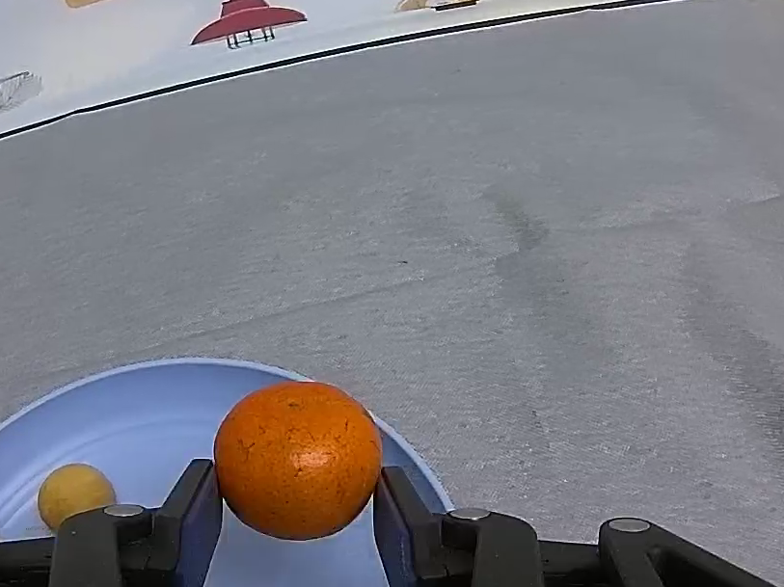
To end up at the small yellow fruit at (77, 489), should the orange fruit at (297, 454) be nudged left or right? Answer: left
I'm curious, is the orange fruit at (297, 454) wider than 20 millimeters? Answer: yes
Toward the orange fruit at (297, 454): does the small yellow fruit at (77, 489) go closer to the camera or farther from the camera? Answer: closer
